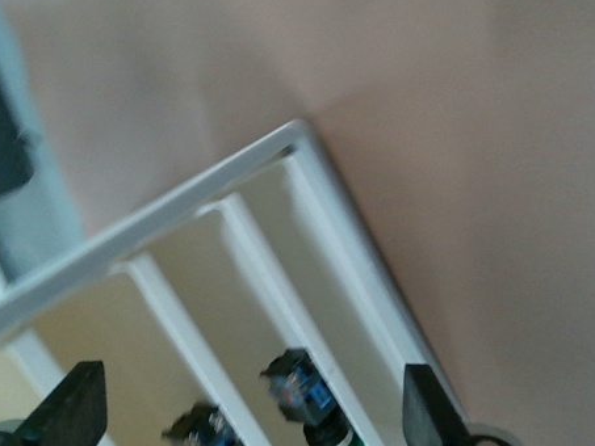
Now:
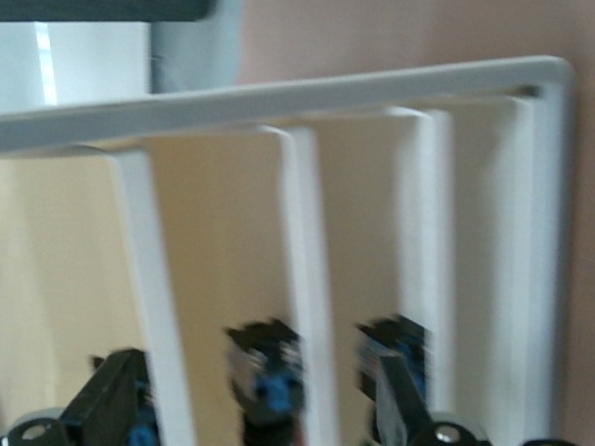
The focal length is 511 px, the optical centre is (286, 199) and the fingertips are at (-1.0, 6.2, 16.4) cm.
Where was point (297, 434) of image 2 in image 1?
out of view
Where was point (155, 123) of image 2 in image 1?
[28, 308]
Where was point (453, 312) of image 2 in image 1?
[316, 325]
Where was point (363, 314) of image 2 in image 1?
[264, 362]
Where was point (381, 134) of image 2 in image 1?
[202, 229]
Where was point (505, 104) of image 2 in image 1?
[275, 167]
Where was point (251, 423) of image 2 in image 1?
out of view
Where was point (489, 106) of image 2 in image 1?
[267, 173]
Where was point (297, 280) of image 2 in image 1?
[192, 363]
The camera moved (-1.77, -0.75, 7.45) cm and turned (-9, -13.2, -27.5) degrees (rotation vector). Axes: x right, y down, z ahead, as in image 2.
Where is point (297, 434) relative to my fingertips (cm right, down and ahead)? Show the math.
Same point in image 1: out of view, so can't triangulate
Estimated depth ≈ 25.5 cm
Right of the camera = (x - centre x) * depth / focal length = (297 - 286) * 25.5 / 511 = 0.5 cm
Down from the camera = (y - centre y) * depth / focal length = (434 - 199) * 25.5 / 511 = 11.7 cm
Offset = (right, down, depth) - fingertips = (0.5, 11.7, 25.5) - (-1.0, 6.2, 16.4) = (1.5, 5.5, 9.1) cm
Between the fingers? no
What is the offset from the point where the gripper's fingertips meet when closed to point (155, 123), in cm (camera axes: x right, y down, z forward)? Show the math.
Same point in image 1: (28, 308)
Lens distortion: small
Corrected for the turn = (28, 308) rotated by (9, 13.2, 27.5) degrees = (159, 130)
Parallax in y = 130 - 123 = 7 px, too small to triangulate
Estimated depth ≈ 17.2 cm
Right of the camera = (x - centre x) * depth / focal length = (155 - 286) * 17.2 / 511 = -4.4 cm
Down from the camera = (y - centre y) * depth / focal length = (123 - 199) * 17.2 / 511 = -2.6 cm
Offset = (right, down, depth) - fingertips = (-4.4, -2.6, 17.2) - (-1.0, 6.2, 16.4) = (-3.4, -8.8, 0.8) cm
Between the fingers? no
